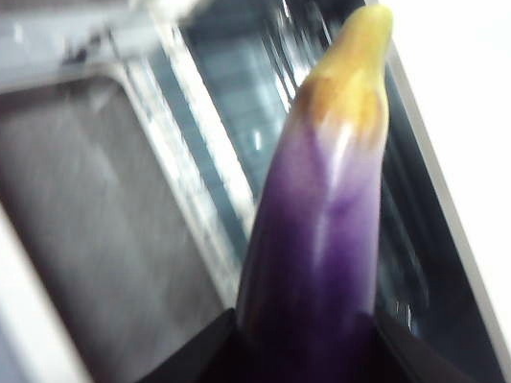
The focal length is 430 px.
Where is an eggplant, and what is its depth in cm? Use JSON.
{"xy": [306, 299], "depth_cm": 8.8}
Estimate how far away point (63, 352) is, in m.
0.249
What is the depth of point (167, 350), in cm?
28.8
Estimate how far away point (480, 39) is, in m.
0.201
